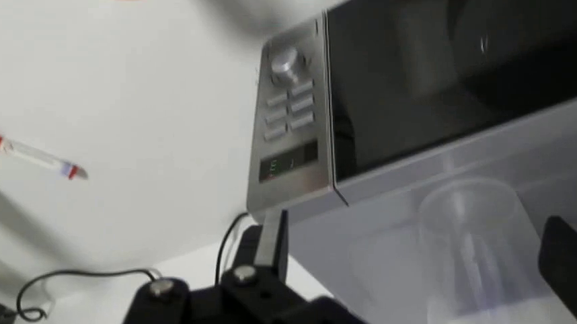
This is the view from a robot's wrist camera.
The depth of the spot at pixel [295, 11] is 50.8 cm.
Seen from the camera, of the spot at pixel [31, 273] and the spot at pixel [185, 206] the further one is the spot at pixel [31, 273].
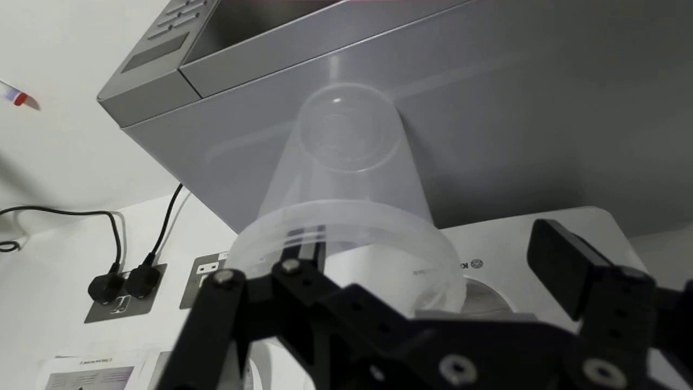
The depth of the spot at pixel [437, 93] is 23.3 cm.
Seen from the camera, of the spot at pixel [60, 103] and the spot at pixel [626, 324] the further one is the spot at pixel [60, 103].
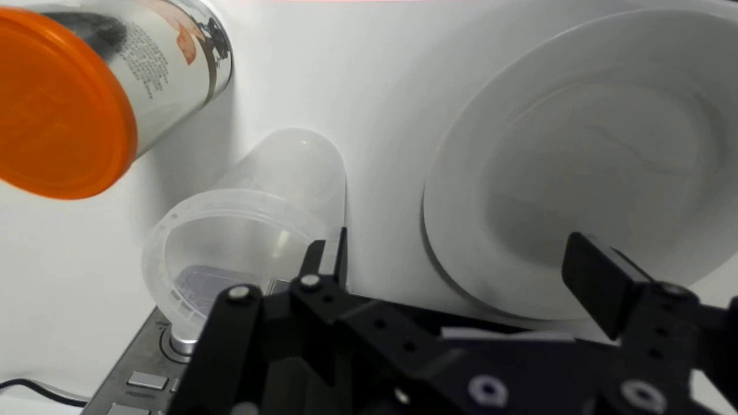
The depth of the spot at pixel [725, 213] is 28.9 cm.
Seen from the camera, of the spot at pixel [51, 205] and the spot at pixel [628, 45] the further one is the spot at pixel [51, 205].
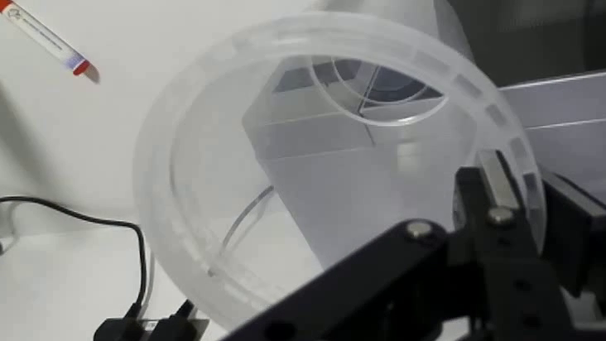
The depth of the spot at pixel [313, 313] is 10.0 cm.
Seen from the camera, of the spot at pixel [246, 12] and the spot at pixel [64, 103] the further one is the spot at pixel [64, 103].
